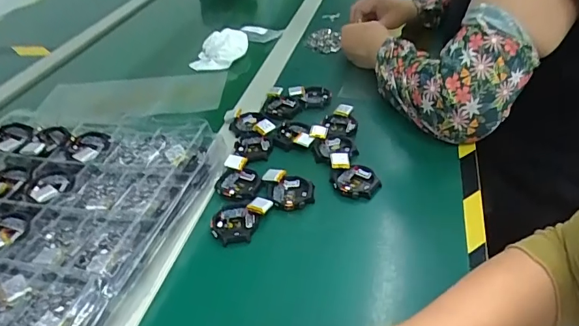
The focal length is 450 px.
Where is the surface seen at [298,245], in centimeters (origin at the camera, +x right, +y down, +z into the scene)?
(1.0, 8.6, 46.5)

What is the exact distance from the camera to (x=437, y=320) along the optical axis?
30.7cm

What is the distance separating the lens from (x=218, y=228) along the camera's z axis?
474mm

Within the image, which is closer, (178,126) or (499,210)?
(178,126)

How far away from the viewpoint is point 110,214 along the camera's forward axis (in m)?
0.465

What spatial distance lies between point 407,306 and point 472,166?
245mm

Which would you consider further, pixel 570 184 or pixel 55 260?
pixel 570 184

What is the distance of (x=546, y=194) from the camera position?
71.6 cm

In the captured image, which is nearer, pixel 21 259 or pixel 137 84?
pixel 21 259

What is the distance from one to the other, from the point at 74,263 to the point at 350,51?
0.489 m

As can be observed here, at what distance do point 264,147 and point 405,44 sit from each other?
24.0cm

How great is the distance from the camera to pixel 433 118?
1.783 ft

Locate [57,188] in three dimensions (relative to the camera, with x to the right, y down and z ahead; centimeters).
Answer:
(-25.5, 2.8, 50.5)

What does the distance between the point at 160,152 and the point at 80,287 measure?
0.185 metres

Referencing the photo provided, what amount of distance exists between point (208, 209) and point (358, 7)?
0.425 meters

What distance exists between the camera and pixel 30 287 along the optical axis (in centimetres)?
40.4

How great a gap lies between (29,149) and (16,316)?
239 mm

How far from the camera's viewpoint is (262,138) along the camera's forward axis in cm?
58.8

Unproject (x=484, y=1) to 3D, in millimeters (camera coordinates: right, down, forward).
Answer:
(224, -185, 499)

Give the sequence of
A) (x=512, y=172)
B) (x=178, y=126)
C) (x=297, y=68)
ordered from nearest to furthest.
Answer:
(x=178, y=126), (x=512, y=172), (x=297, y=68)

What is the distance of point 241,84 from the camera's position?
84.2 centimetres

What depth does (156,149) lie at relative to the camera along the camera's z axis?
53.8 cm

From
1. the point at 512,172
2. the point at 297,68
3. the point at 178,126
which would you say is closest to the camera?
the point at 178,126
